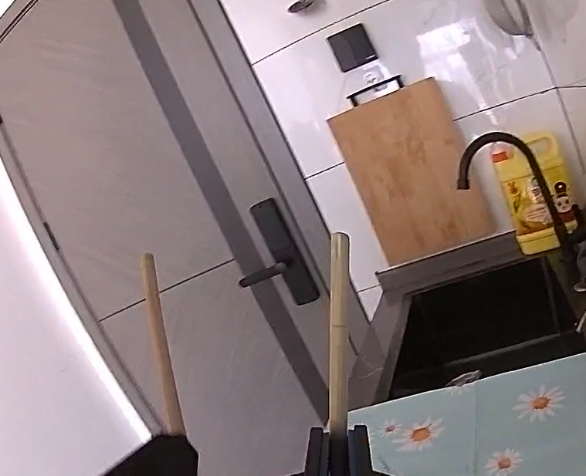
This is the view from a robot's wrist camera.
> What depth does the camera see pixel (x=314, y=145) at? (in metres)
roughly 1.079 m
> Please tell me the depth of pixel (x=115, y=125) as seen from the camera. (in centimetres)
roughly 124.6 cm
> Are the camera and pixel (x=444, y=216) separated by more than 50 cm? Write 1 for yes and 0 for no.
1
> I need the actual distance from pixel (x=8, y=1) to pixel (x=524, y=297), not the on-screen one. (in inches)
roughly 68.8 in
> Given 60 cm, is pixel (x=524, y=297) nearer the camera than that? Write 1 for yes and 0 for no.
0
